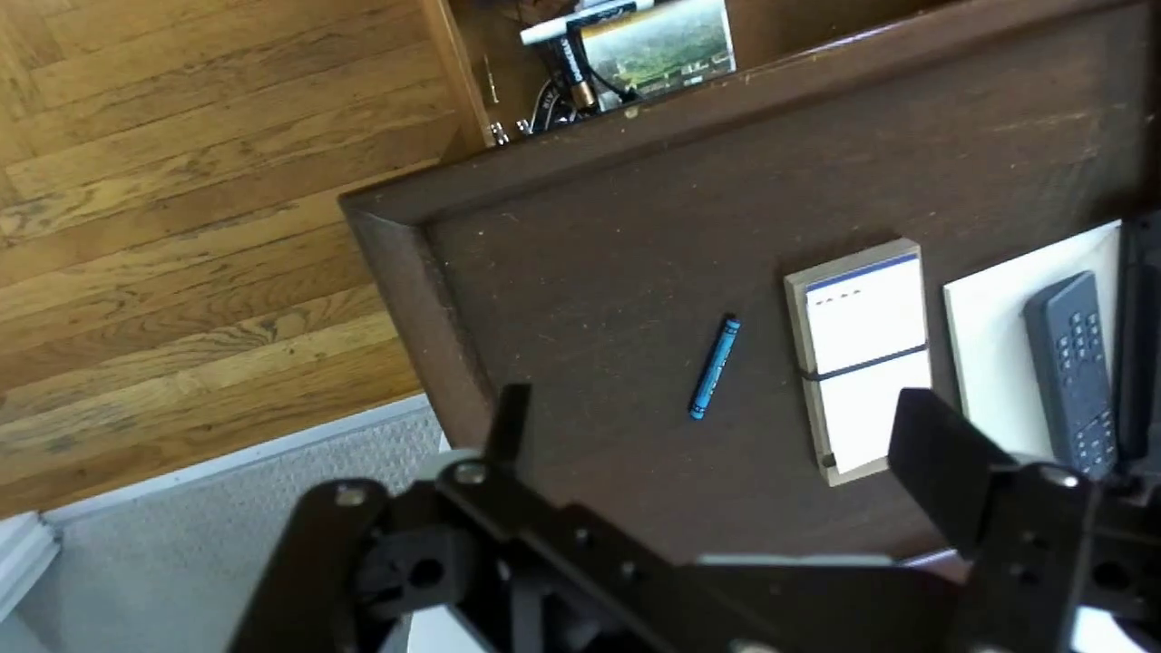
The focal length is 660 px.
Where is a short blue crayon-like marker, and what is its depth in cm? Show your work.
Position in the image: (716, 366)
Edge pixels: (693, 419), (734, 315)
Apparent size = sqrt((734 - 693)^2 + (419 - 315)^2) = 112 px
Physical size: about 7.8 cm
Depth = focal length * physical size / apparent size = 660 * 7.8 / 112 = 46.0 cm
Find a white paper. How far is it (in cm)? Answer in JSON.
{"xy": [862, 317], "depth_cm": 41.5}
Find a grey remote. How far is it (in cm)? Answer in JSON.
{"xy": [1076, 372], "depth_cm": 44.4}
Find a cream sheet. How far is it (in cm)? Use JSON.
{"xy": [990, 349], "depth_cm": 45.6}
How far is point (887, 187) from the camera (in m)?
0.404
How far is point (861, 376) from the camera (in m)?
0.434
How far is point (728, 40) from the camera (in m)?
0.452
